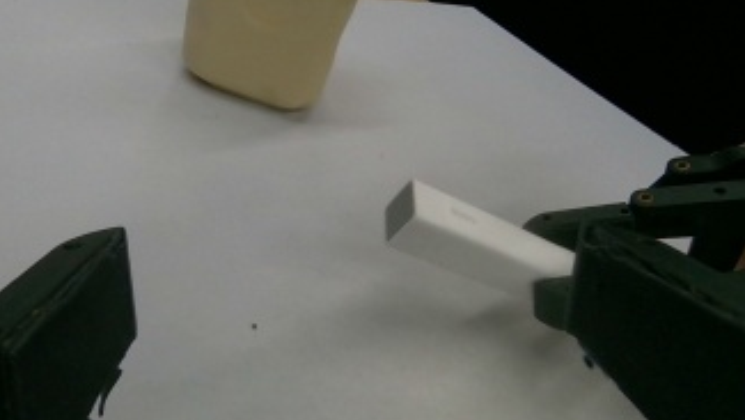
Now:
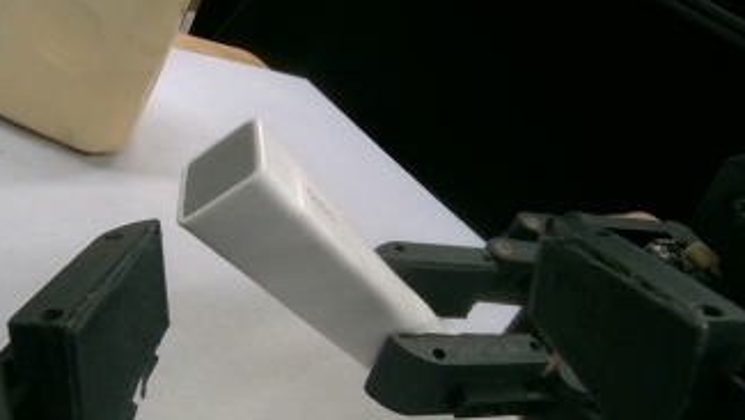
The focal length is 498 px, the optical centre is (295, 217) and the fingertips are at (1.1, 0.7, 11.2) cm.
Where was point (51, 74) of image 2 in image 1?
[254, 38]
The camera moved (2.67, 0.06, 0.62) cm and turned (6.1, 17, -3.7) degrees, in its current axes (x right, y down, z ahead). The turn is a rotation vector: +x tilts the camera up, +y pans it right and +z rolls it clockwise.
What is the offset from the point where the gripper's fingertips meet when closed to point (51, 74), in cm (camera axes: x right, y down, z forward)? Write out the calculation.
Match in image 1: (254, 38)
Lens distortion: small
Without the rotation = (254, 38) rotated by (-6.1, -17, 3.7) degrees = (112, 79)
Parallax in x = 112 - 51 = 61 px
Pixels from centre = 112 - 295 = -183 px
Depth = (focal length × move right - pixels from centre × move ahead) / parallax = (498 × 2.67 - (-183) × 0.62) / 61 = (1329.66 - (-113.46)) / 61 = 1443.12 / 61 = 23.7 cm
Right of the camera = (x - centre x) × depth / focal length = (51 - 295) × 23.7 / 498 = -11.6 cm
Down from the camera = (y - centre y) × depth / focal length = (74 - 217) × 23.7 / 498 = -6.8 cm
From the fingertips = (right, down, depth) - fingertips = (-11.6, -6.8, 23.7) - (1.1, 0.7, 11.2) = (-12.7, -7.5, 12.5) cm
Between the fingers? no
